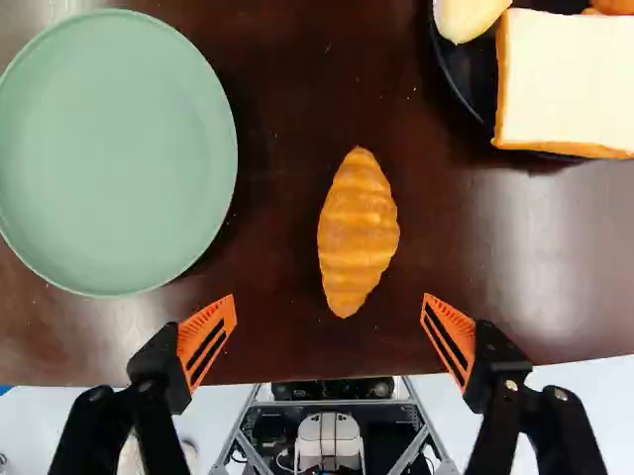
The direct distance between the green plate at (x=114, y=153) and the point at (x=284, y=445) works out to 0.80 meters.
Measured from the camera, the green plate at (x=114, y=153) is 0.22 meters away.
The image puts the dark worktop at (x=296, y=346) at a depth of 0.24 meters.
